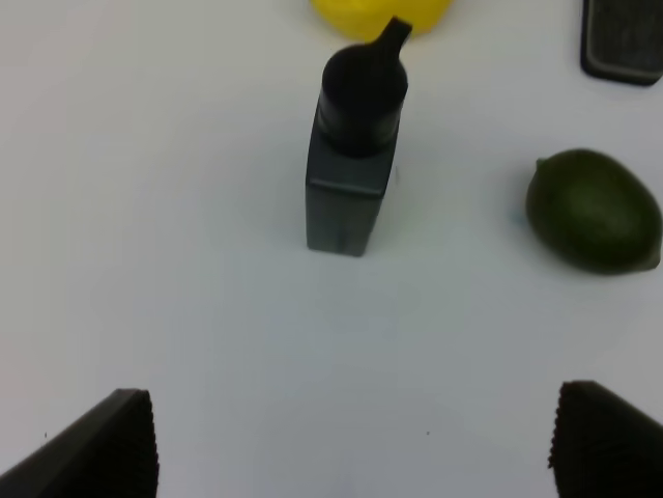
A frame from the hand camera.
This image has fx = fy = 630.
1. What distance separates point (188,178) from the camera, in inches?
Approx. 14.4 in.
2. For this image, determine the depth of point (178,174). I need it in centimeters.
Approx. 36.7 cm.
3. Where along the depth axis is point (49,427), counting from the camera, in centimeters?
Approx. 32.4 cm.
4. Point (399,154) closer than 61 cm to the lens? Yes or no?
Yes.
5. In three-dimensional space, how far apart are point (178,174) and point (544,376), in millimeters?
Approx. 235 mm.
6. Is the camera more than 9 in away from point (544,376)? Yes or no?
Yes.
